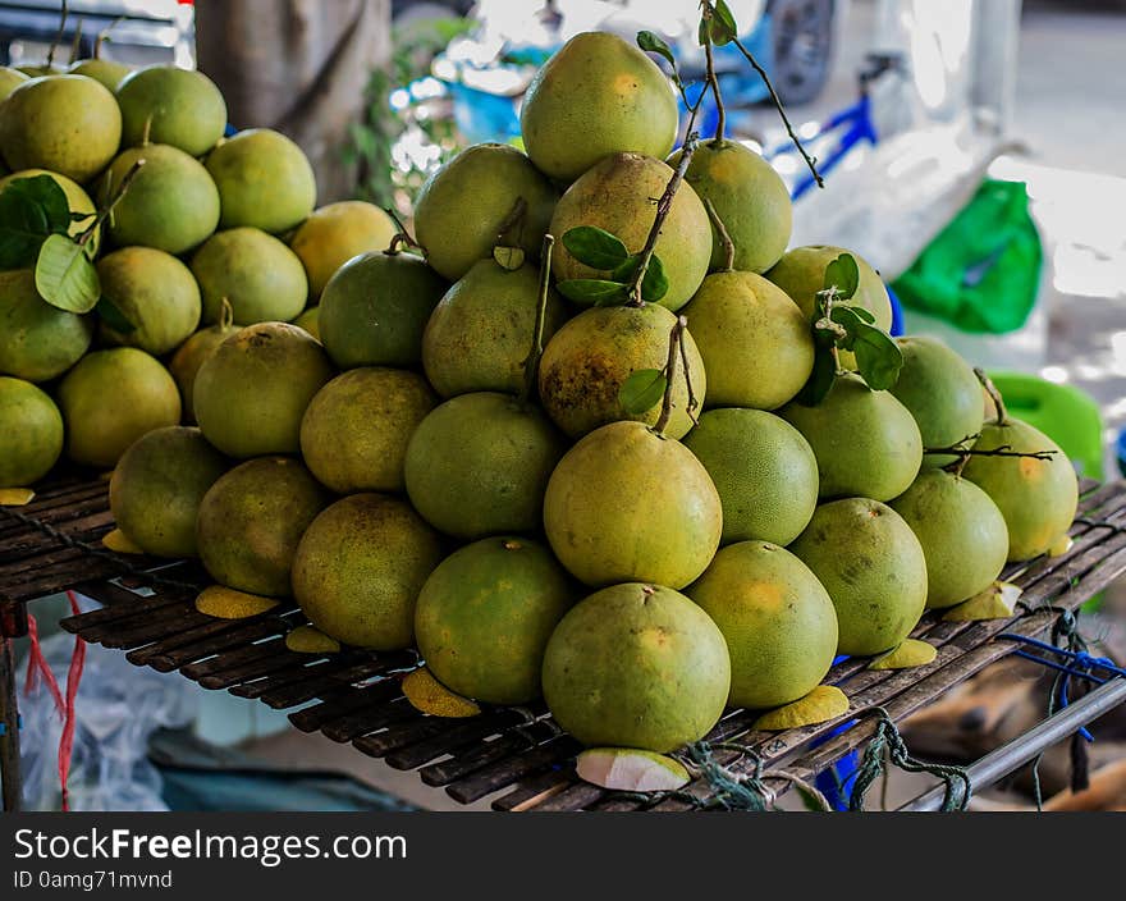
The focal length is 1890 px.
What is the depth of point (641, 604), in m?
1.435
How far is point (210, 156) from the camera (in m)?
2.136
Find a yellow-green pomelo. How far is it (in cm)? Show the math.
Pixel: (636, 669)
Edge pixels: (544, 666), (729, 673)
Size in the image = sqrt((729 - 544)**2 + (673 - 666)**2) = 185 px
True size ~ 14.0 cm
Distance = focal length * true size / size in the image = 1890 * 14.0 / 185 = 143.0 cm
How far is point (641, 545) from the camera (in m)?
1.456
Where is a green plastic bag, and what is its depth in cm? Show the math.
Pixel: (979, 264)
Edge pixels: (939, 318), (1028, 195)
Size in the image = sqrt((1028 - 939)**2 + (318 - 195)**2) = 152 px
True size ~ 26.2 cm
Distance = focal length * true size / size in the image = 1890 * 26.2 / 152 = 325.8 cm
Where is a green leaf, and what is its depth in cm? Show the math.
Pixel: (67, 275)
Edge pixels: (47, 238), (85, 311)
Size in the image = sqrt((85 - 47)**2 + (311 - 238)**2) = 82 px
True size ~ 8.3 cm
Distance = focal length * true size / size in the image = 1890 * 8.3 / 82 = 191.3 cm
